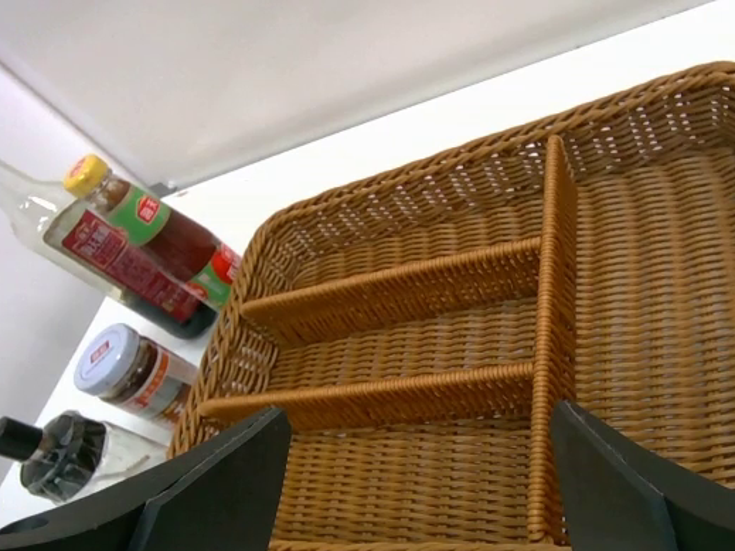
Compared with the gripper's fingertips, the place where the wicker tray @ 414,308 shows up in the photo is higher.
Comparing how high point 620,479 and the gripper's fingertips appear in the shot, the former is lower.
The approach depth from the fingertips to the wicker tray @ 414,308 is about 20 cm.
